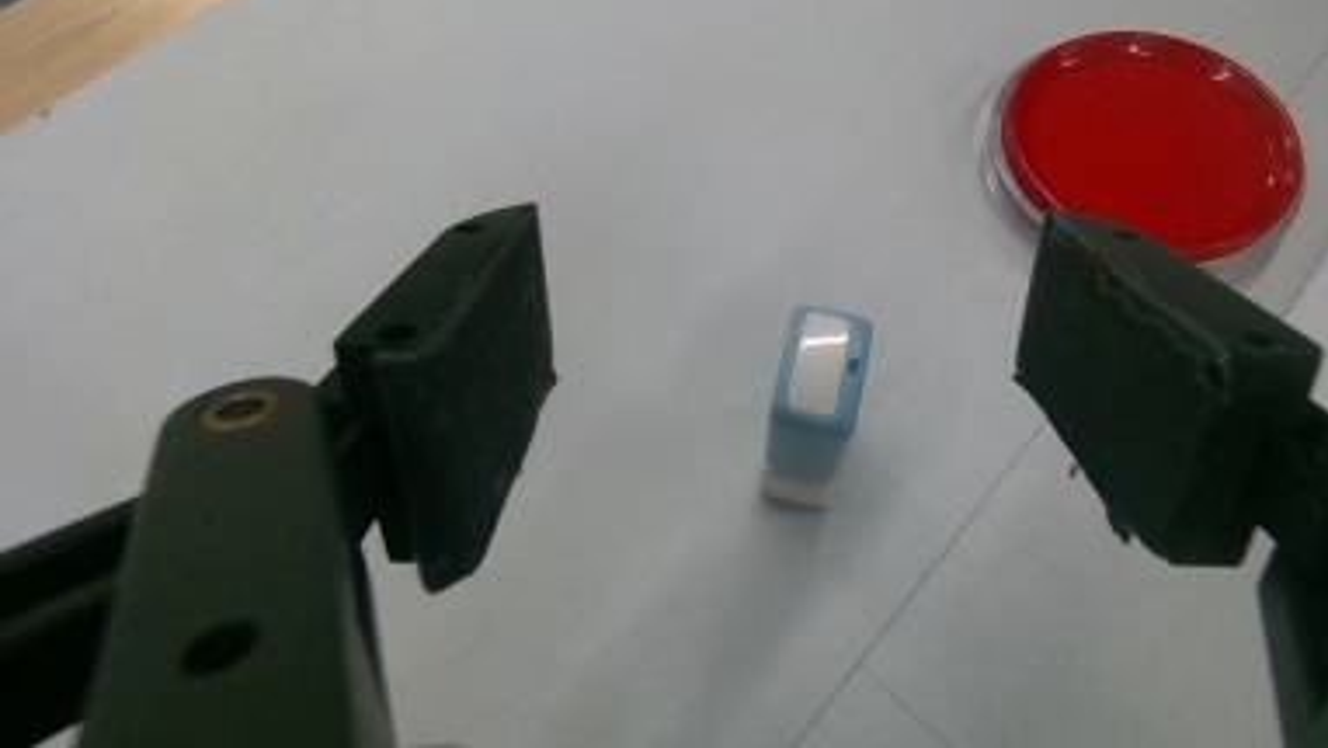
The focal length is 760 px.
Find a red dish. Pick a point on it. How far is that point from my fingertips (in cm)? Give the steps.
Where the fingertips would meet: pixel (770, 297), depth ≈ 10.8 cm
Red dish: pixel (1148, 137), depth ≈ 20.1 cm
Ahead = object depth − fingertip depth = 20.1 − 10.8 = 9.3 cm
Right of the fingertips ≈ 10.5 cm
Down from the fingertips ≈ -4.7 cm
Distance = √(ahead² + right² + down²) = √(9.3² + 10.5² + (-4.7)²) = 14.8 cm
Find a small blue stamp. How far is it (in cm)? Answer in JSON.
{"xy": [818, 398], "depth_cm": 12.6}
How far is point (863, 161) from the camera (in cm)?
21.6
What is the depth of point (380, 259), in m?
0.211
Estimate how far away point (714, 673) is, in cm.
16.1
